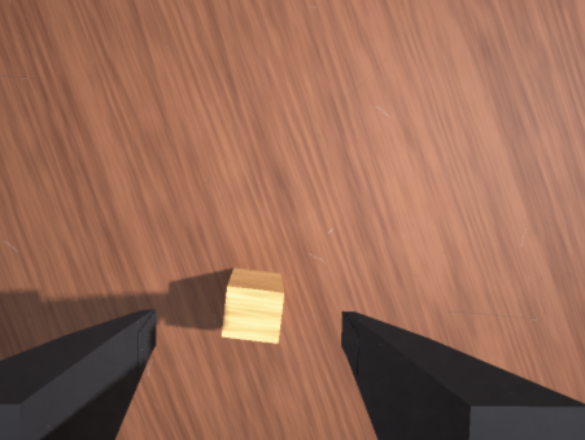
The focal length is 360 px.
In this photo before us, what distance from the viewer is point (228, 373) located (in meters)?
0.273

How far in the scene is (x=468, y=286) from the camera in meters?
0.282

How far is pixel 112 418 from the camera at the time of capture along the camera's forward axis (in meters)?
0.108

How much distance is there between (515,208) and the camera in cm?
27.8

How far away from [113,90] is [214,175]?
0.316 feet

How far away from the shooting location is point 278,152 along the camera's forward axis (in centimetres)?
25.9

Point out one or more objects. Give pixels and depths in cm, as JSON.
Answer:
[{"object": "block", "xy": [253, 305], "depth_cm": 22.0}]

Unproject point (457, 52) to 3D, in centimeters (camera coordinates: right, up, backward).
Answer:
(11.6, 12.1, -26.3)

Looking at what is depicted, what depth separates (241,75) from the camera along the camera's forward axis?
251mm

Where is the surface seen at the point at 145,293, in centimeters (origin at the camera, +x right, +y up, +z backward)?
(-11.1, -5.4, -26.1)

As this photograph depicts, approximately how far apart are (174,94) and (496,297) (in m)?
0.279

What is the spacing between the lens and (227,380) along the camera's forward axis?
27.3cm

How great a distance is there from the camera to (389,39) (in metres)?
0.258

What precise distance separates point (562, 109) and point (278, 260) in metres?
0.232
